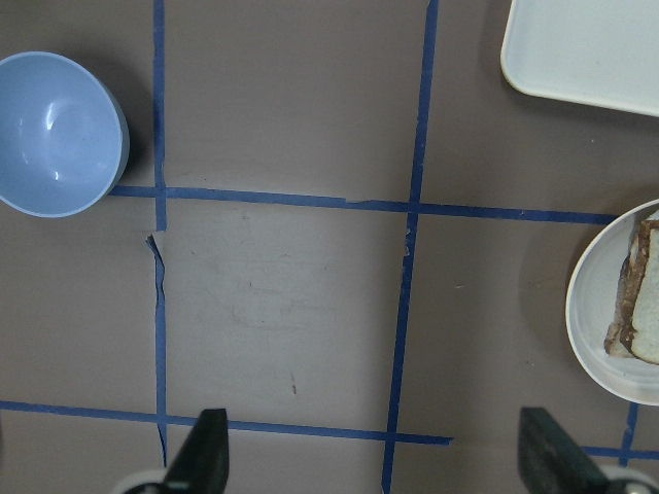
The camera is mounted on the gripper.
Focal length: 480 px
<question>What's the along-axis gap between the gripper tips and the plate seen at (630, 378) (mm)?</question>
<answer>296 millimeters</answer>
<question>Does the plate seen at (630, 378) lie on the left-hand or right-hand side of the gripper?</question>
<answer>right</answer>
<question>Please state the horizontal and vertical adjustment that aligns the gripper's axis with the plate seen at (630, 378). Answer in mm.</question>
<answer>right by 280 millimeters and down by 102 millimeters</answer>
